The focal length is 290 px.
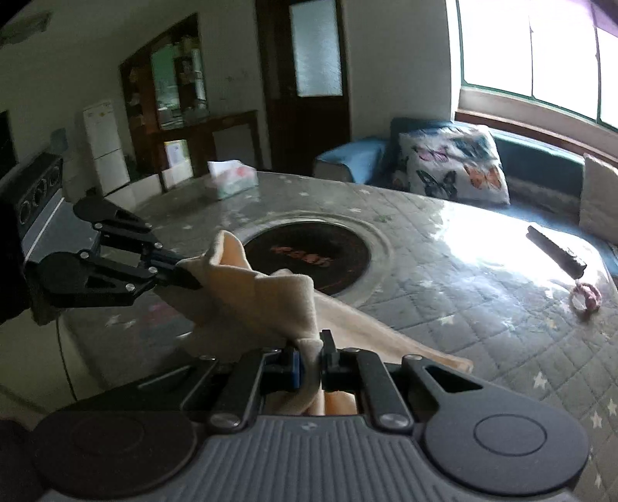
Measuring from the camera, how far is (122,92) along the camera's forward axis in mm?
3184

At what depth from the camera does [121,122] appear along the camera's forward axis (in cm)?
338.0

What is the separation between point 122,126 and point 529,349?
508.2 centimetres

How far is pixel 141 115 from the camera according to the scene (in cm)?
339.3

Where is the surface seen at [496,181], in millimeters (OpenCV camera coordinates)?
(1009, -462, 1258)

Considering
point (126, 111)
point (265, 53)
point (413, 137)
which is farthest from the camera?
point (126, 111)

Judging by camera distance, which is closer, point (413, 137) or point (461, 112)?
point (413, 137)

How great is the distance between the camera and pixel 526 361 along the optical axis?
9.59 inches

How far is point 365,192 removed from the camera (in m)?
0.655

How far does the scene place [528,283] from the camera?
1.141 feet

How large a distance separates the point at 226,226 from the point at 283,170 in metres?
2.236

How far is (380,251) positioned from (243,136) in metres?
2.567

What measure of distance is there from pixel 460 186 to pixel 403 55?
1030 mm

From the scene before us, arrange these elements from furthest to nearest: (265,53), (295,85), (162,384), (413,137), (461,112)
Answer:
(295,85) > (265,53) > (461,112) > (413,137) > (162,384)

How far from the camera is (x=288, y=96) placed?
91.86 inches

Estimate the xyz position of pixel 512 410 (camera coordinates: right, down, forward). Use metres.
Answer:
(0.049, 0.034, 0.049)

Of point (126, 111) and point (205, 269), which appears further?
point (126, 111)

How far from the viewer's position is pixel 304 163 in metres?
2.563

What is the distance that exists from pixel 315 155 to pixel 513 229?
2214 millimetres

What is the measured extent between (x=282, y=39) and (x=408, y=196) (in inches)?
94.46

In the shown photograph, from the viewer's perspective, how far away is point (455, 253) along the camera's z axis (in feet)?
1.399

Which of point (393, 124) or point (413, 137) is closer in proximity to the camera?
point (413, 137)

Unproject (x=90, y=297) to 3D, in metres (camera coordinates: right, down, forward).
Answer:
(-0.159, 0.022, 0.164)
